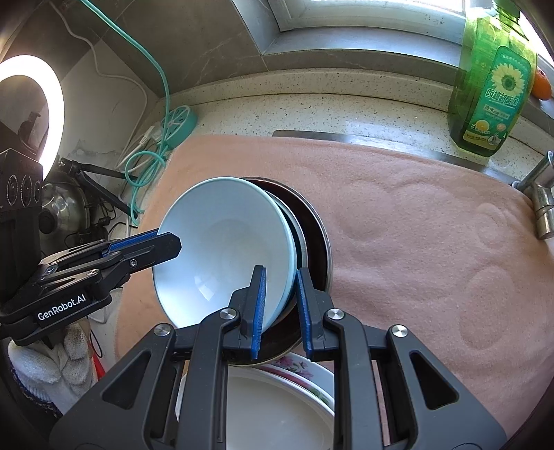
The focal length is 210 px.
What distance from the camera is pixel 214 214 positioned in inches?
6.05

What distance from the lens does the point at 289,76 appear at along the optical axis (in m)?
0.308

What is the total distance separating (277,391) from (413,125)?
0.365 metres

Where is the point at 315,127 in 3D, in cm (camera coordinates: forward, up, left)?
(30.2, 13.9, -5.7)

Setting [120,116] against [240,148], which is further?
[120,116]

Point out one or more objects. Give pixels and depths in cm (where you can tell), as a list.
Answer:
- steel bowl (319, 235): 13.3 cm
- ring light (31, 114)

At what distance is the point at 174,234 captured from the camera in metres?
0.151

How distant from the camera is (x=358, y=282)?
17.9cm

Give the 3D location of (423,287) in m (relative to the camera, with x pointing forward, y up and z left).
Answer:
(0.156, -0.063, -0.134)

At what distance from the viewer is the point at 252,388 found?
148 millimetres

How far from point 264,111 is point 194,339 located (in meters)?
0.374

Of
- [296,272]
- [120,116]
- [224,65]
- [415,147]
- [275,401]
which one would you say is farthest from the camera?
[120,116]

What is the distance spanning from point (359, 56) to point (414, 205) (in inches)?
9.28

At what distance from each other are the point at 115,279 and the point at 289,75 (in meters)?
0.369

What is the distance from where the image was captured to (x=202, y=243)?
0.515 ft

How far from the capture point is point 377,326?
0.159 metres

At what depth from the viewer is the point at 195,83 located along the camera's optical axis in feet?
1.293

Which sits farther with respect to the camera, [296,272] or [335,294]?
[335,294]
